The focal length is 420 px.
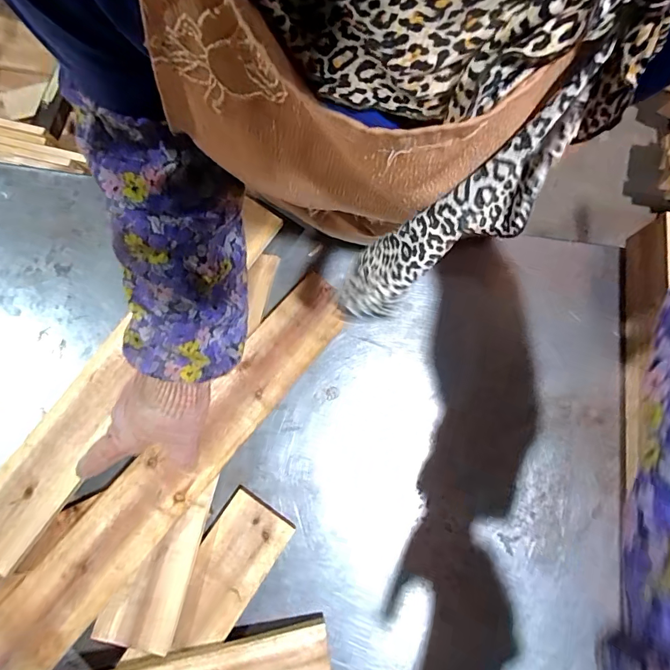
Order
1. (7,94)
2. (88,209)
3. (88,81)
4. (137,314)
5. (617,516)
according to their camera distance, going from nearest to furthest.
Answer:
(88,81) → (137,314) → (617,516) → (88,209) → (7,94)

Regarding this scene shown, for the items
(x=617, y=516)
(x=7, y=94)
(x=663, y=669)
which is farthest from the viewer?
(x=7, y=94)

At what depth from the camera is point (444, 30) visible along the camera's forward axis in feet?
0.546

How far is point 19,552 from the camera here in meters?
0.466

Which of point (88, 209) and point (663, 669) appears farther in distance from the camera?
point (88, 209)

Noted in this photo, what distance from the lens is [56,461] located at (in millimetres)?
484

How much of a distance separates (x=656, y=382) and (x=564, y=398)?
1.108 feet

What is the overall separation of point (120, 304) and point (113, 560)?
296 millimetres

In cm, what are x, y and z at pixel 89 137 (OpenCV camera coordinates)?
(-17.5, -14.2, 29.6)

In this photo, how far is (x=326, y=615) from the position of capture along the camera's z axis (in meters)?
0.498

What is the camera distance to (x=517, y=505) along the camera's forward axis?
1.678 ft

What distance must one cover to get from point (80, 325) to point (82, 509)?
0.220 metres

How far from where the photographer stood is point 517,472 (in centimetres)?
52.0

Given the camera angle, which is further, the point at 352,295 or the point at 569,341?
the point at 569,341

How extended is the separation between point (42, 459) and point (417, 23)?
546 millimetres

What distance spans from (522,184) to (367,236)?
234mm

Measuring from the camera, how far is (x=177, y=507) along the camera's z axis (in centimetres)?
47.1

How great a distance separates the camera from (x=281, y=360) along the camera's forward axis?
50.7 cm

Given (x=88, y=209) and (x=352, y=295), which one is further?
(x=88, y=209)

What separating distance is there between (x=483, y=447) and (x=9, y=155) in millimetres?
912

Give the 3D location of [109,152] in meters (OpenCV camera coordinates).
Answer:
(-0.166, -0.136, 0.305)

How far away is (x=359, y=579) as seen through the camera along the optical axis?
509 millimetres

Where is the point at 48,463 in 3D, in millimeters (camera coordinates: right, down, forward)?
(-314, 138, 483)
